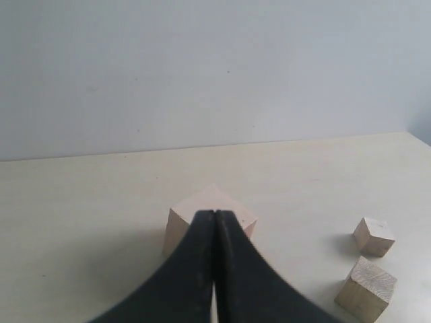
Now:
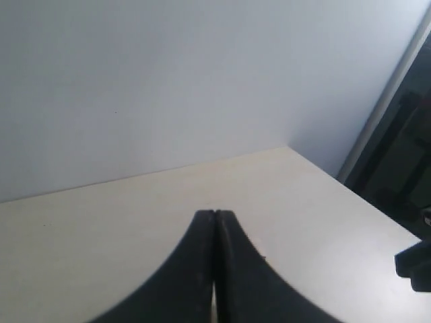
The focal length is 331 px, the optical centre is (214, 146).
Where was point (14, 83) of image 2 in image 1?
[139, 29]
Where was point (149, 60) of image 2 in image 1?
[267, 12]
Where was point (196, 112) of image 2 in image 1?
[309, 77]
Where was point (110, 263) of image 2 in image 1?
hidden
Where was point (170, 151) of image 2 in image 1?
[276, 120]
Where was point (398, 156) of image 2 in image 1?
out of view
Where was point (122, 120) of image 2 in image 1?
[232, 80]
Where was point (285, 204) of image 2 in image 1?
[408, 191]
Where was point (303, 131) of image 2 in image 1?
[427, 114]
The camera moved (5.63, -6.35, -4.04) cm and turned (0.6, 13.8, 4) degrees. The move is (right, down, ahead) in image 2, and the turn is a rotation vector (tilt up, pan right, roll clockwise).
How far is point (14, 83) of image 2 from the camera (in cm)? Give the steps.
Match in image 1: (139, 29)
Lens distortion: small
With the camera's turn undone = (139, 29) rotated by (-0.6, -13.8, -4) degrees = (40, 31)
Shift in y = 31 - 83 = -52 px
Pixels from centre = 31 - 146 = -115 px
Depth = (focal length * move down - pixels from centre * move ahead) / shift = (331 * (-6.35) - (-115) * (-4.04)) / (-52) = (-2101.85 - 464.6) / (-52) = -2566.45 / (-52) = 49.4 cm
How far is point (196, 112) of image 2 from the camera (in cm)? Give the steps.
Match in image 1: (309, 77)
Lens distortion: small
With the camera's turn undone = (309, 77) rotated by (-0.6, -13.8, -4) degrees = (222, 80)
Shift in y = 80 - 112 = -32 px
Pixels from centre = 80 - 146 = -66 px
Depth = (focal length * move down - pixels from centre * move ahead) / shift = (331 * (-6.35) - (-66) * (-4.04)) / (-32) = (-2101.85 - 266.64) / (-32) = -2368.49 / (-32) = 74.0 cm
